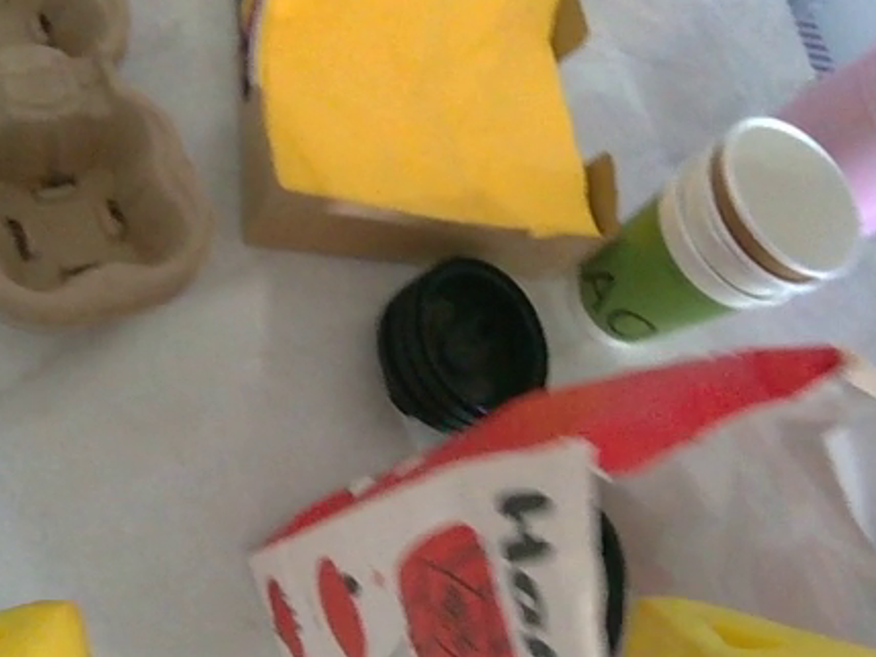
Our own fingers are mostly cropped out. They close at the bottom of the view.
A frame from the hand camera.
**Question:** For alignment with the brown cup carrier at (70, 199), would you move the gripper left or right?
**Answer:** For the brown cup carrier at (70, 199), it's left.

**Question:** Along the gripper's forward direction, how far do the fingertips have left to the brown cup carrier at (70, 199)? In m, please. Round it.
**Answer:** About 0.30 m along the axis.

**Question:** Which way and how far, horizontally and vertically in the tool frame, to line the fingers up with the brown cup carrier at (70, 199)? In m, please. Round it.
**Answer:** Go 0.13 m left and 0.03 m down.

